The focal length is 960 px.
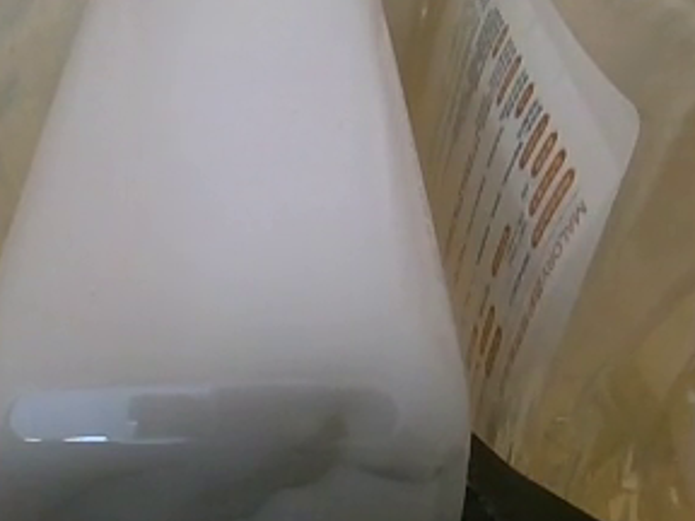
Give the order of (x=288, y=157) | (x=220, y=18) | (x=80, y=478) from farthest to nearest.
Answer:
(x=220, y=18) > (x=288, y=157) > (x=80, y=478)

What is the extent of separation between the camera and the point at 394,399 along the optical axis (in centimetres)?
8.3

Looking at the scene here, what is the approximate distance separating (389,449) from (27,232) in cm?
4.5

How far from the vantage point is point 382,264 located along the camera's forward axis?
9.5cm

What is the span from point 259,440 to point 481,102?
0.105 metres

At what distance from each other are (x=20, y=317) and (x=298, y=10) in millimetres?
67

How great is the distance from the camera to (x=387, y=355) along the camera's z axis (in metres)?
0.085

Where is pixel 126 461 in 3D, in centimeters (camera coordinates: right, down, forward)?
(-1.9, 1.7, 8.1)

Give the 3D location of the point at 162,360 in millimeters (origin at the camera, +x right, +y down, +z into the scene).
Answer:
(-16, 9, 83)

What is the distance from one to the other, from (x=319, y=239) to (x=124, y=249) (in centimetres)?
2.0

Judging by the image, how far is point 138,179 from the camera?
10.3cm

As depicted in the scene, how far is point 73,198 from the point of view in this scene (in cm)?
10.1

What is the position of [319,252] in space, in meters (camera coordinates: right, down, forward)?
(-0.003, -0.001, 0.095)

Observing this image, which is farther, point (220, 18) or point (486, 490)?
point (220, 18)

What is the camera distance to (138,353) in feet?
0.274

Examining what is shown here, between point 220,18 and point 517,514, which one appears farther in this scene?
point 220,18

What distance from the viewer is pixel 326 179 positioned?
0.104m

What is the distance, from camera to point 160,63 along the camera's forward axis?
0.401 feet

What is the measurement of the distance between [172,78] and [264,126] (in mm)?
16

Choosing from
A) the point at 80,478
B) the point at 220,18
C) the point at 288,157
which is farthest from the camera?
the point at 220,18

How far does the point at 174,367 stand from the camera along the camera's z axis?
83 mm
